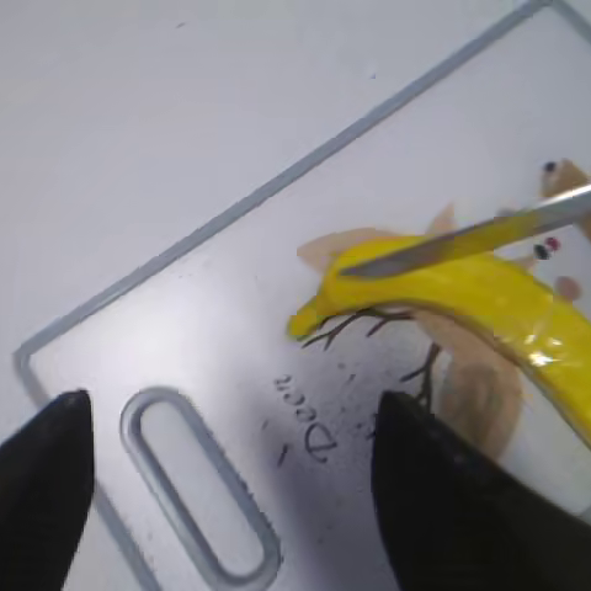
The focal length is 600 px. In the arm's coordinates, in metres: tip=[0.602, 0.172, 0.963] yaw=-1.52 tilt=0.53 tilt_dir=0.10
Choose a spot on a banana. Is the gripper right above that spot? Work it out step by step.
Banana: at (490, 294)
Going straight down, the gripper lands at: (237, 407)
Gap right in the image ≈ 0.111 m
Gap up in the image ≈ 0.051 m
Image right, in the arm's axes = (cos(yaw), sin(yaw)) = (cos(-1.52), sin(-1.52)) = (0.051, -0.999)
Image up, in the arm's axes = (-sin(yaw), cos(yaw)) = (0.999, 0.051)
Move = gap right * image right + gap up * image up = 0.111 * (0.051, -0.999) + 0.051 * (0.999, 0.051) = (0.057, -0.108) m
Goal = tip + move = (0.602, 0.172) + (0.057, -0.108) = (0.659, 0.064) m
Length of the move = sqrt(0.057^2 + (-0.108)^2) = 0.122 m
Lined up (within 0.02 m)? 0.122 >= 0.02, so no
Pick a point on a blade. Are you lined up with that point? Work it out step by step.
Blade: at (589, 200)
Going straight down, the gripper lands at: (237, 407)
Gap right in the image ≈ 0.173 m
Gap up in the image ≈ 0.103 m
Image right, in the arm's axes = (cos(yaw), sin(yaw)) = (cos(-1.52), sin(-1.52)) = (0.051, -0.999)
Image up, in the arm's axes = (-sin(yaw), cos(yaw)) = (0.999, 0.051)
Move = gap right * image right + gap up * image up = 0.173 * (0.051, -0.999) + 0.103 * (0.999, 0.051) = (0.112, -0.168) m
Goal = tip + move = (0.602, 0.172) + (0.112, -0.168) = (0.714, 0.004) m
Length of the move = sqrt(0.112^2 + (-0.168)^2) = 0.202 m
Lined up (within 0.02 m)? 0.202 >= 0.02, so no
